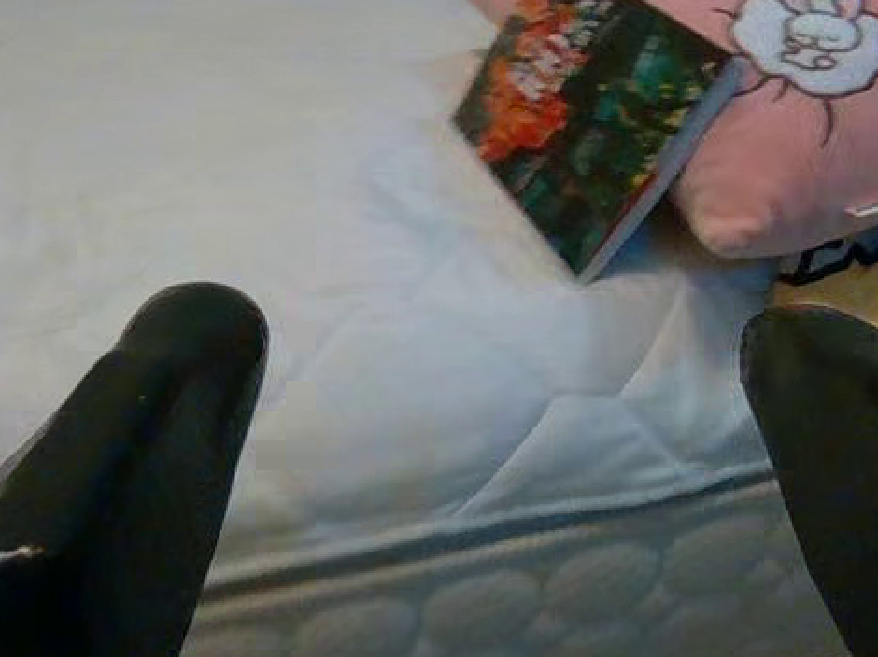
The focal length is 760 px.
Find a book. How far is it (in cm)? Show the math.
Location: (587, 111)
Edges: (515, 196), (655, 9)
Size in pixels = √((655 - 515)² + (196 - 9)²) = 234 px
True size ≈ 13.6 cm
Depth = focal length · true size / size in pixels = 760 · 13.6 / 234 = 44.2 cm
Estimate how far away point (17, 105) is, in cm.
61.8
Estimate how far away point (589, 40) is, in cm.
45.4
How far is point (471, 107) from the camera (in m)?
0.548
